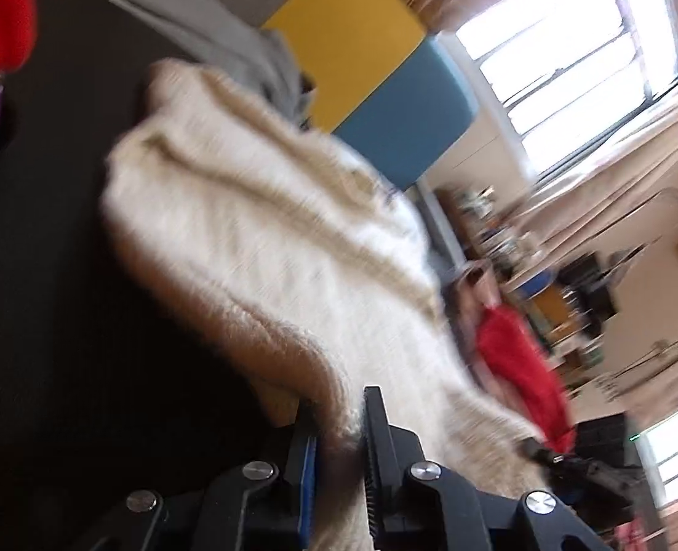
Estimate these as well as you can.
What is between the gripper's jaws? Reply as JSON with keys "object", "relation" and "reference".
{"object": "cream fabric", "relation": "between", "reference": "gripper jaws"}
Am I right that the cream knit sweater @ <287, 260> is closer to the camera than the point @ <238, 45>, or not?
Yes
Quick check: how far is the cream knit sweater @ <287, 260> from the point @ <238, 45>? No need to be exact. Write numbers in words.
Six hundred thirty-one millimetres
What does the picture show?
A black robotic gripper holds the edge of a cream, fuzzy garment lying on a dark surface in a cluttered room with bright windows.
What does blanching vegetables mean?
Briefly boiling, then cooling in ice water
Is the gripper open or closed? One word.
Closed
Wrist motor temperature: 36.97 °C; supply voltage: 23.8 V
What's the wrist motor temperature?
The wrist motor temperature is 36.97 °C.
